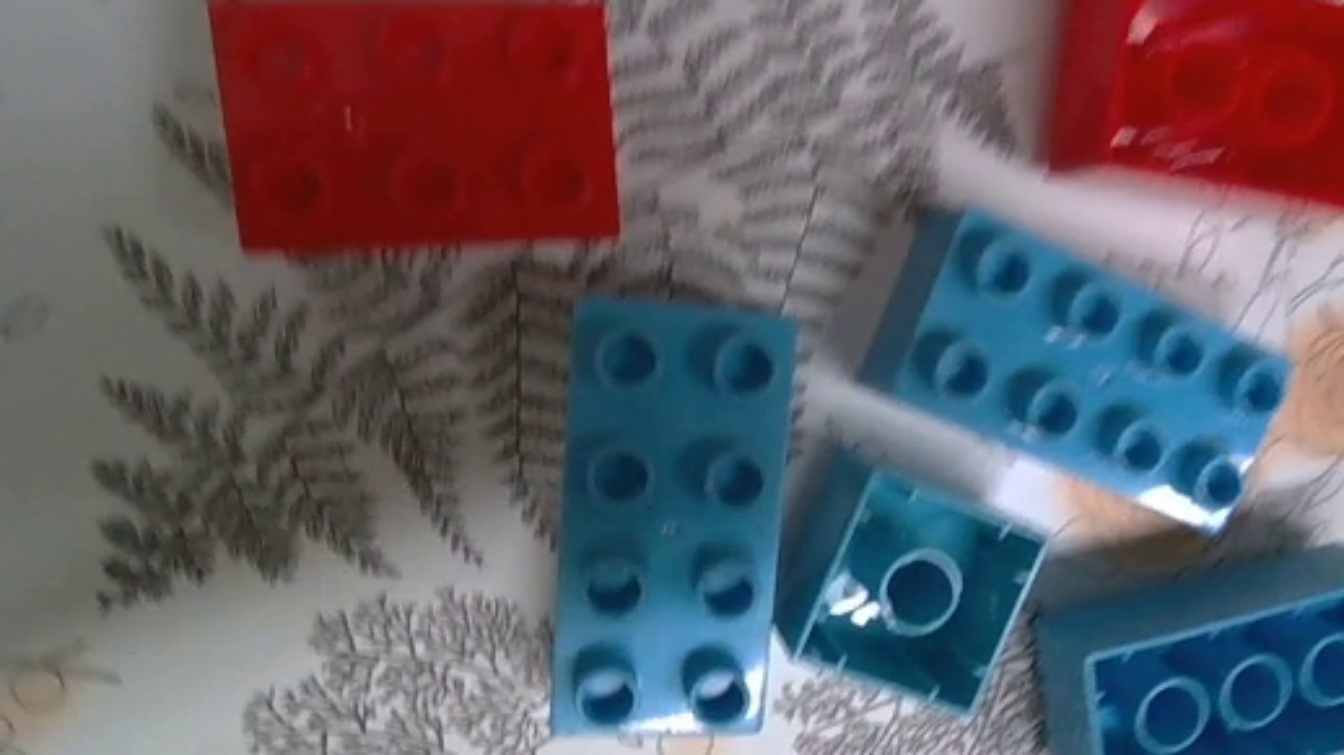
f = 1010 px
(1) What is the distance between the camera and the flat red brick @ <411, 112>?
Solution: approx. 12.8 cm
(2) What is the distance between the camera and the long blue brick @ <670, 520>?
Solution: approx. 14.4 cm
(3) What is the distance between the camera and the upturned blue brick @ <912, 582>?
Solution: approx. 16.1 cm
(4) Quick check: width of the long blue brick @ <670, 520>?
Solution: approx. 3.1 cm
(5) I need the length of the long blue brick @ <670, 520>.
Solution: approx. 6.1 cm
